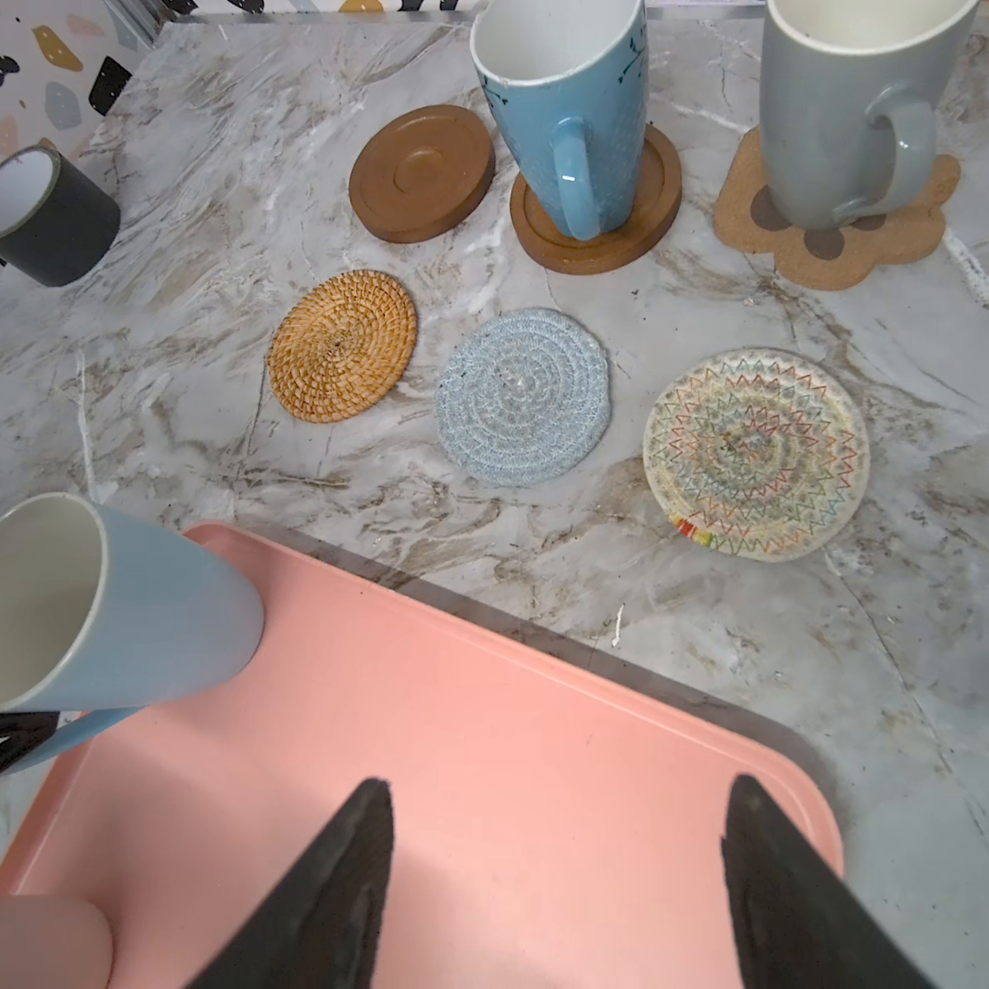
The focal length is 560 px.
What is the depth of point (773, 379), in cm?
28.3
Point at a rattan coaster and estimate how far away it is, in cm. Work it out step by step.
Position in the image: (347, 335)
Edges: (280, 401), (406, 293)
Size in pixels = sqrt((406 - 280)^2 + (401 - 293)^2) = 166 px
True size: about 10.5 cm
Depth = focal length * true size / size in pixels = 560 * 10.5 / 166 = 35.4 cm
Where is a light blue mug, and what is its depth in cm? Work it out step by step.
Position in the image: (94, 616)
Edges: (38, 496), (132, 713)
Size in pixels = sqrt((132 - 38)^2 + (713 - 496)^2) = 236 px
True size: about 9.7 cm
Depth = focal length * true size / size in pixels = 560 * 9.7 / 236 = 23.0 cm
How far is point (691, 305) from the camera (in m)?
0.318
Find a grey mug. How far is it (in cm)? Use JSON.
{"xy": [858, 59], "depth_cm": 21.1}
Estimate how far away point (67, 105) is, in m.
0.569
